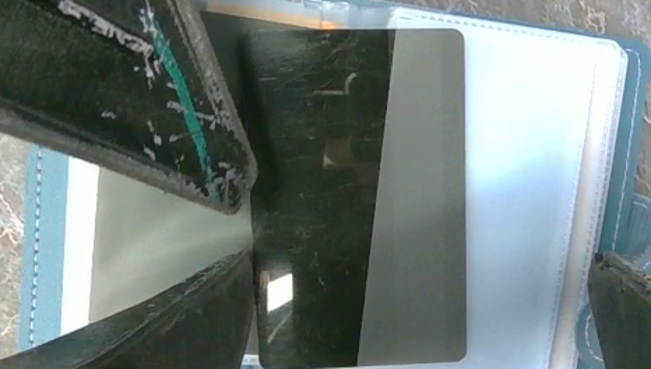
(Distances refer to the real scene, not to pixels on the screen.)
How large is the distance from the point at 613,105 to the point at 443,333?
0.08m

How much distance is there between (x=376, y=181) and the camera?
158 millimetres

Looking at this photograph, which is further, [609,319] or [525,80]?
[525,80]

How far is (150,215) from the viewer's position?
16.6 cm

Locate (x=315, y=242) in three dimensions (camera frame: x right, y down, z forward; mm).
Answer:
(-2, 15, 159)

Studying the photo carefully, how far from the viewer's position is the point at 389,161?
15.8 cm

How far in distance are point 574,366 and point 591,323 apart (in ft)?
0.05

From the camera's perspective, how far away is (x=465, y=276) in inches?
6.36

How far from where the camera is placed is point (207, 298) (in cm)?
12.2

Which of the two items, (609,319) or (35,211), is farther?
(35,211)

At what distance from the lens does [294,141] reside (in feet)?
0.51

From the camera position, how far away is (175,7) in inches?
4.69

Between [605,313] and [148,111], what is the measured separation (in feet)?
0.35

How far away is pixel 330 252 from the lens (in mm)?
159

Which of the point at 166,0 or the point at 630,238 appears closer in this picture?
the point at 166,0

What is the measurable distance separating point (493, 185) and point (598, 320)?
0.04 m

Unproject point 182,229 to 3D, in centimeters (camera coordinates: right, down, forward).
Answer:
(-3.6, 1.2, 16.5)

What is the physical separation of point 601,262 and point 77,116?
115 mm

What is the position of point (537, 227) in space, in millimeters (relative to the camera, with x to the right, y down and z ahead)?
(59, 12, 161)

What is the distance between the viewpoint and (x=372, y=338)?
0.16m
